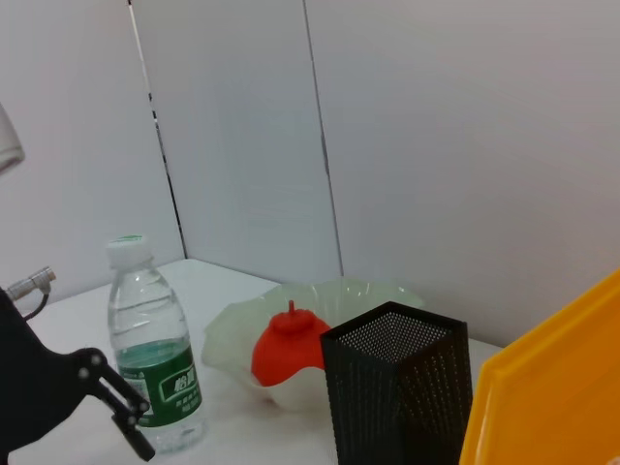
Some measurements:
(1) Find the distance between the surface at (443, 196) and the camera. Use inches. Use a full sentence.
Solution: The surface at (443, 196) appears at a camera distance of 22.8in.
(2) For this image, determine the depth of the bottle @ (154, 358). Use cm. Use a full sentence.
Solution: The bottle @ (154, 358) lies at roughly 46.1cm from the camera.
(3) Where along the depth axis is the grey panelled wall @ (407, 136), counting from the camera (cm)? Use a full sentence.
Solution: In camera coordinates, the grey panelled wall @ (407, 136) has a depth of 58.9cm.
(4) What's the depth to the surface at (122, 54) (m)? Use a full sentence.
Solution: The depth of the surface at (122, 54) is 0.929m.
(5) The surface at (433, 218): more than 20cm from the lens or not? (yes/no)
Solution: yes
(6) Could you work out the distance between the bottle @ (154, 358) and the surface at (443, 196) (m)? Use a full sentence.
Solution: The vector from the bottle @ (154, 358) to the surface at (443, 196) has a length of 0.309m.
